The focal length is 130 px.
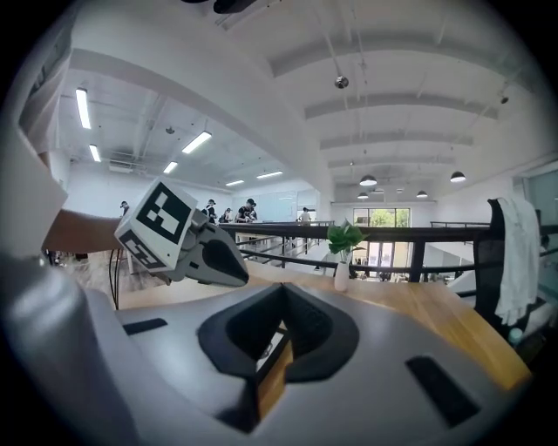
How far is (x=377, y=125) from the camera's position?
8.752ft

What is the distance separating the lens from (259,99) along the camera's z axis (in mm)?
1466

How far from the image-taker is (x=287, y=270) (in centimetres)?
74.5

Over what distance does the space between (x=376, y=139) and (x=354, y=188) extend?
2.723 m

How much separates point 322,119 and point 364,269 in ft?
11.967

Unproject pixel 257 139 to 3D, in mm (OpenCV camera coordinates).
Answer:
(-355, -1096, 1629)

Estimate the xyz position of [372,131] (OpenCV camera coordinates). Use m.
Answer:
(2.545, -2.538, 2.920)

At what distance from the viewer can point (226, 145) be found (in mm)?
3908

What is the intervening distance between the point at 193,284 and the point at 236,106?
1704 mm

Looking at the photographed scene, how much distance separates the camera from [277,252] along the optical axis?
251.0 cm

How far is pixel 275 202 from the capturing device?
5.299 metres

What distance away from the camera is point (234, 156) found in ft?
15.352

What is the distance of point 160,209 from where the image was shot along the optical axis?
0.345ft

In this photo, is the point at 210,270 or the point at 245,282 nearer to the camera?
the point at 210,270

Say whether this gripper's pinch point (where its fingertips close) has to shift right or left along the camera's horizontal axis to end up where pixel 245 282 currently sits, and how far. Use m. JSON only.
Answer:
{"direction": "left", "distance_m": 0.057}

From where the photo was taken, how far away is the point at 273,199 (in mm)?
5332

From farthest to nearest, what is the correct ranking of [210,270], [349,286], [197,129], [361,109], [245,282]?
1. [197,129]
2. [361,109]
3. [349,286]
4. [245,282]
5. [210,270]

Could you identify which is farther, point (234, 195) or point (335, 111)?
point (234, 195)

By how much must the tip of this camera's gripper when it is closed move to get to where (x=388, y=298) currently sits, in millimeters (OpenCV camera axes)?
(413, 252, 279)

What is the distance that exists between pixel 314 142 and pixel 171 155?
544.1 centimetres

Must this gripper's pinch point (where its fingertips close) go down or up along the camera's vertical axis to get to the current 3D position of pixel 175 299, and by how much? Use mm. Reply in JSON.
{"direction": "down", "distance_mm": 261}

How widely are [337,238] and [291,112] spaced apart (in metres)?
3.042

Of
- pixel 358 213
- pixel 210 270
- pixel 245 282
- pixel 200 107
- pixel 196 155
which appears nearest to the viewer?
pixel 210 270

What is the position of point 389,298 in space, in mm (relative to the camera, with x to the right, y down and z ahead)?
(409, 305, 384)

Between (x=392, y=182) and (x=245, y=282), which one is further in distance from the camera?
(x=392, y=182)

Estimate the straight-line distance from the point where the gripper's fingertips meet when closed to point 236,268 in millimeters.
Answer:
126

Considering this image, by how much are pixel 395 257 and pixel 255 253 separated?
6.828 metres
